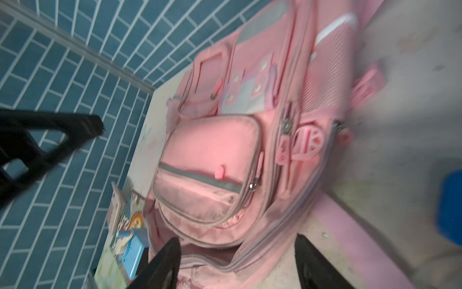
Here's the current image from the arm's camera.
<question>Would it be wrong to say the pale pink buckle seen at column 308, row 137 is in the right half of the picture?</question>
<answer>no</answer>
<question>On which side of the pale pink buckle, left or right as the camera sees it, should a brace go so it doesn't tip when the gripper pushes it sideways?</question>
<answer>right</answer>
